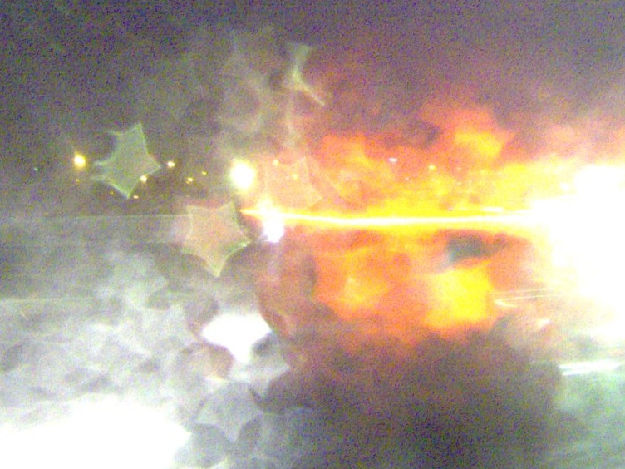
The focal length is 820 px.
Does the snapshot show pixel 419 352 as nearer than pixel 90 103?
Yes

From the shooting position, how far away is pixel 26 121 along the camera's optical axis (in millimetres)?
11294

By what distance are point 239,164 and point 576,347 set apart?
11804mm

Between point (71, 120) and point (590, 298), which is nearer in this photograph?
point (590, 298)

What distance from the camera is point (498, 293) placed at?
4.34 m

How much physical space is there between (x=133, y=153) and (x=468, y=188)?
633 centimetres

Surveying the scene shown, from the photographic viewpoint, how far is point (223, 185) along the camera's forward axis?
15.5 m

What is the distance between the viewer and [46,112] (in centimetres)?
1194

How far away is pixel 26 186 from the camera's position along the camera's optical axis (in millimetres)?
11900

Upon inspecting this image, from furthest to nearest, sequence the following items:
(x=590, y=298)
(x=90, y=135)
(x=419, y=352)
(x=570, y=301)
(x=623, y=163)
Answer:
(x=623, y=163) > (x=90, y=135) > (x=590, y=298) > (x=570, y=301) > (x=419, y=352)

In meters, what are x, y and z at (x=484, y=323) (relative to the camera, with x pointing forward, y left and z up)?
(3.65, -0.76, -0.38)

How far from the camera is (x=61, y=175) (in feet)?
40.3

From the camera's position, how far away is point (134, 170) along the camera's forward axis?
1585 centimetres

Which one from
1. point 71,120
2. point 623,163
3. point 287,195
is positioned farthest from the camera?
point 623,163

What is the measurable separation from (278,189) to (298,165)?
489mm

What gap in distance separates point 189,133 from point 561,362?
13.2 meters

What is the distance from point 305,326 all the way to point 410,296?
1590 mm

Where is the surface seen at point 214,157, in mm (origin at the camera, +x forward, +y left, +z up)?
(15463, 1874, 1407)

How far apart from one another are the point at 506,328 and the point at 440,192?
11.8m

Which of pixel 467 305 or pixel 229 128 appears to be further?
pixel 229 128

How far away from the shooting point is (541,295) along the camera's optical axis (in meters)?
4.25

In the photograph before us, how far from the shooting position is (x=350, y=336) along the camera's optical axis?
3.70 m

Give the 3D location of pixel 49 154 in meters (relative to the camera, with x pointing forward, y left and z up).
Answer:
(11.77, 3.83, 1.12)
